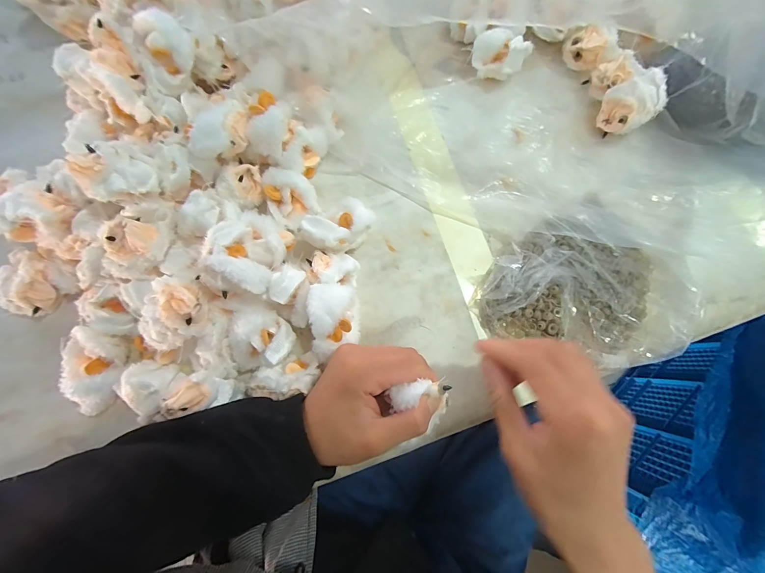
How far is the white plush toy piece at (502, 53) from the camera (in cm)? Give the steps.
Opposite edges: (471, 49), (533, 49)
True size ~ 7.0 cm
Apparent size = 533 - 471 = 62 px
Focal length ~ 330 px
Depth = focal length * true size / apparent size = 330 * 7.0 / 62 = 37.3 cm
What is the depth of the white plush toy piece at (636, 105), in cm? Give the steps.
Opposite edges: (595, 125), (665, 83)
True size ~ 8.9 cm
Apparent size = sqrt((665 - 595)**2 + (125 - 83)**2) = 82 px
Depth = focal length * true size / apparent size = 330 * 8.9 / 82 = 35.8 cm
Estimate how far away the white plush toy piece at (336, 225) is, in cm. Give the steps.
Opposite edges: (304, 240), (372, 211)
True size ~ 7.2 cm
Apparent size = sqrt((372 - 304)**2 + (240 - 211)**2) = 74 px
Depth = focal length * true size / apparent size = 330 * 7.2 / 74 = 32.1 cm
